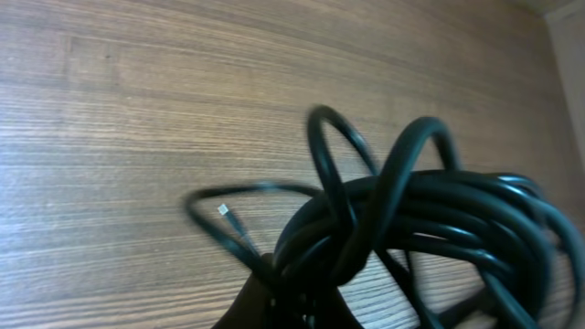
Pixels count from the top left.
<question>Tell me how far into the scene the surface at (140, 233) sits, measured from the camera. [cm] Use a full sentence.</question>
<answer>The z-distance from the camera to the surface at (140, 233) is 25.5 cm.</answer>
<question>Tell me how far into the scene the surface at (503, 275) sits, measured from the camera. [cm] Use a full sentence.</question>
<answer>The z-distance from the camera to the surface at (503, 275) is 8.1 cm.</answer>
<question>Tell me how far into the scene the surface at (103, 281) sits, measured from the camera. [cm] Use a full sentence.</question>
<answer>The z-distance from the camera to the surface at (103, 281) is 23.7 cm.</answer>
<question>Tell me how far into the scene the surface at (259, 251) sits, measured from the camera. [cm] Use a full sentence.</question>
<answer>The z-distance from the camera to the surface at (259, 251) is 29.8 cm.</answer>
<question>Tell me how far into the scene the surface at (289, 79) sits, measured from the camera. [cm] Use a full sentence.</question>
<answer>The z-distance from the camera to the surface at (289, 79) is 35.7 cm.</answer>
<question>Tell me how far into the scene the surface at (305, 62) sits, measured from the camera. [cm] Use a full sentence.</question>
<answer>The z-distance from the camera to the surface at (305, 62) is 37.3 cm.</answer>
